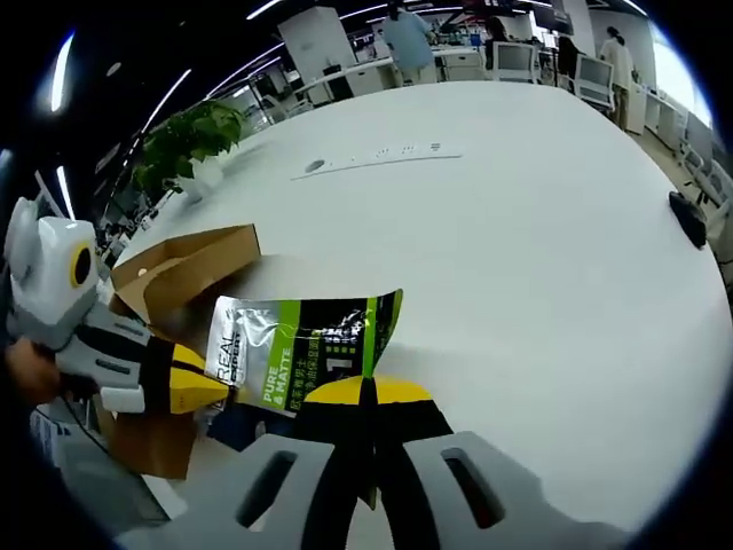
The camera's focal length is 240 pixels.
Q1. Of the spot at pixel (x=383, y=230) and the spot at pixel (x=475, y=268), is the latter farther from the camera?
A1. no

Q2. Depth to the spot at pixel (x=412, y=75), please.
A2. 1.889 m

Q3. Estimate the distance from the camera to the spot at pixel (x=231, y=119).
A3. 0.517 m

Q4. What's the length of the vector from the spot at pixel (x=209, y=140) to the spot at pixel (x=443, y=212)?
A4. 0.632 m

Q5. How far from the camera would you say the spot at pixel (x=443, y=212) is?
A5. 0.231 m

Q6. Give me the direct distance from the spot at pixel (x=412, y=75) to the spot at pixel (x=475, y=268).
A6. 2.700 m

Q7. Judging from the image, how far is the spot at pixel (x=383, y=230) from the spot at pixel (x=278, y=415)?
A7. 0.189 m

